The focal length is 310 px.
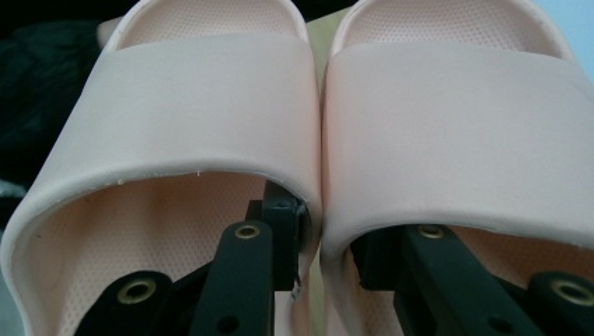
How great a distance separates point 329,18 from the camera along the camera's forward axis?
0.48 meters

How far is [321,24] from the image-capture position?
47.2 centimetres

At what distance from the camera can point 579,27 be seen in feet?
1.23

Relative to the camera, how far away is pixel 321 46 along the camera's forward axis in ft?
1.47
